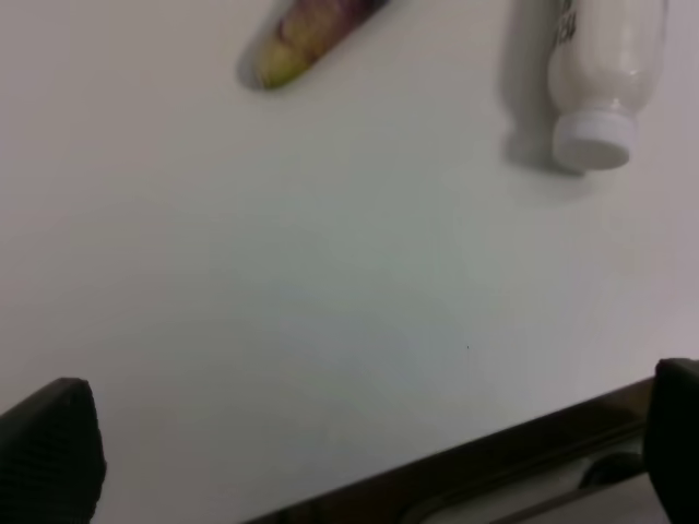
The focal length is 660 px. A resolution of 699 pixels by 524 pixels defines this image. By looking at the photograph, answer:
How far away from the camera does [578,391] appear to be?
340 mm

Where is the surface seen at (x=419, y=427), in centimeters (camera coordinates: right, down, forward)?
(3.3, 8.1, 32.9)

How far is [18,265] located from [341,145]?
0.175 metres

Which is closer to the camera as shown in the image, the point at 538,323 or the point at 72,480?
the point at 72,480

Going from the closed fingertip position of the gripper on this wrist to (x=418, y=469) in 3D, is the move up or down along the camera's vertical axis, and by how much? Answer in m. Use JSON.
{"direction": "down", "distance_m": 0.072}

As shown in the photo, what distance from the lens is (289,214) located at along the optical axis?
13.79 inches

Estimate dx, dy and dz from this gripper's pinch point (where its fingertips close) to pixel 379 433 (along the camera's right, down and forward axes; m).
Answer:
(0.009, 0.056, 0.207)

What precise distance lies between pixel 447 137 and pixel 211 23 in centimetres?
14.5

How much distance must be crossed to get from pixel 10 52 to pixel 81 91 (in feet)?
0.144

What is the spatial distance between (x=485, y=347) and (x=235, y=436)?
0.132 metres

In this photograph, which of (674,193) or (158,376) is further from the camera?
(674,193)

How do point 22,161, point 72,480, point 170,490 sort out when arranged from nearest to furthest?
point 72,480 < point 170,490 < point 22,161

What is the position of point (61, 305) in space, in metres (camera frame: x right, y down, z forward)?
(-0.143, 0.020, 0.330)

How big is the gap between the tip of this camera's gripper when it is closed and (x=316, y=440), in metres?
0.213

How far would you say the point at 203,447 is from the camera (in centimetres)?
31.9

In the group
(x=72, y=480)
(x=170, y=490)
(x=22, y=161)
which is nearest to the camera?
(x=72, y=480)

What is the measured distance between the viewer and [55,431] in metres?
0.109

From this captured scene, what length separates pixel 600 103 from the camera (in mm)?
332

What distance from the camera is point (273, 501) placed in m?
0.316

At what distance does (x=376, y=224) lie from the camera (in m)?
0.353

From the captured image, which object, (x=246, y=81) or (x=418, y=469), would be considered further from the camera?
(x=246, y=81)

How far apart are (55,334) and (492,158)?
0.243 meters

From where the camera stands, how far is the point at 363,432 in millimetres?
327

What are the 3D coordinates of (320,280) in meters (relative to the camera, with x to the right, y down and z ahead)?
(-0.017, 0.008, 0.343)

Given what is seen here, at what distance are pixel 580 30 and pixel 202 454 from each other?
0.281 metres

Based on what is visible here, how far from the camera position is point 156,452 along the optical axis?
317 millimetres

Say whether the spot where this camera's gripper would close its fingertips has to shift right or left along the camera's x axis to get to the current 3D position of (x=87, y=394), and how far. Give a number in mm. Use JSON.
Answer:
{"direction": "left", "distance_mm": 51}
